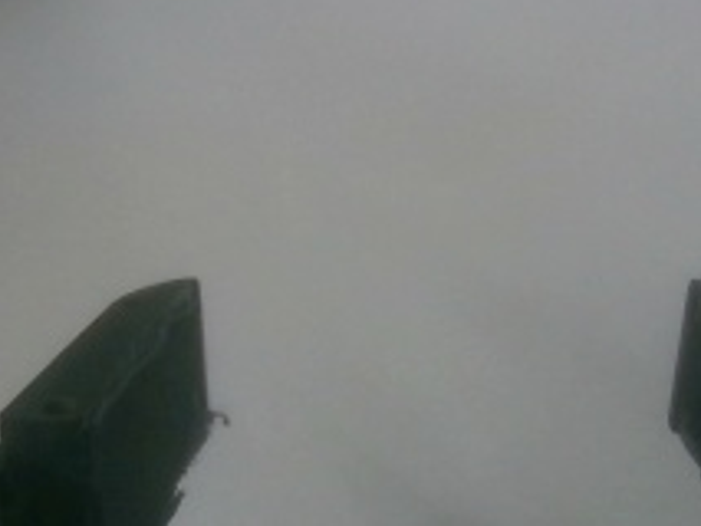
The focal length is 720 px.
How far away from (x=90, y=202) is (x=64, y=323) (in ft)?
0.17

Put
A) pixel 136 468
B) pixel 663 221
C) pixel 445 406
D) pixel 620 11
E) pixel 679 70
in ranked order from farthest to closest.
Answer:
pixel 620 11 → pixel 679 70 → pixel 663 221 → pixel 445 406 → pixel 136 468

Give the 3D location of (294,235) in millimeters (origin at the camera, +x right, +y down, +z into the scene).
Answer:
(-16, -8, 214)

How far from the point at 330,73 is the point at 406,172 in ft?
0.22

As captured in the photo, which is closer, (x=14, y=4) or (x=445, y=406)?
(x=445, y=406)

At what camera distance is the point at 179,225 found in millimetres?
223

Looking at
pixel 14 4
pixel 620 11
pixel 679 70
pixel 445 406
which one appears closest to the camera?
pixel 445 406

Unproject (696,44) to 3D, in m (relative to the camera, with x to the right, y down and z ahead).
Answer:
(0.127, -0.080, 0.259)

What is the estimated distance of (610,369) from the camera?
168 mm

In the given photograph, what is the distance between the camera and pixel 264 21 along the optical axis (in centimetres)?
30.7

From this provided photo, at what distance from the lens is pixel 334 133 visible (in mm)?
247

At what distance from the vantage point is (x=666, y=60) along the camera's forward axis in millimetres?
253

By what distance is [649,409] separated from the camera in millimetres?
159

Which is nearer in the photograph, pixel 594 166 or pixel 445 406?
pixel 445 406

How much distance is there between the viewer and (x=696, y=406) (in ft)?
0.29

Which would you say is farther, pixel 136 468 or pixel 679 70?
pixel 679 70

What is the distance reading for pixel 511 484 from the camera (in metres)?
0.15

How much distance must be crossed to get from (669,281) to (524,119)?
0.08 meters

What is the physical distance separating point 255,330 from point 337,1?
0.18 metres

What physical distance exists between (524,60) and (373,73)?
2.22 inches

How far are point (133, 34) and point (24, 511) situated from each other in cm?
28.0

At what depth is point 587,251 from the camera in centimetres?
19.5

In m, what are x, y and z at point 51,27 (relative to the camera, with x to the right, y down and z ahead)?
(-0.134, -0.106, 0.328)
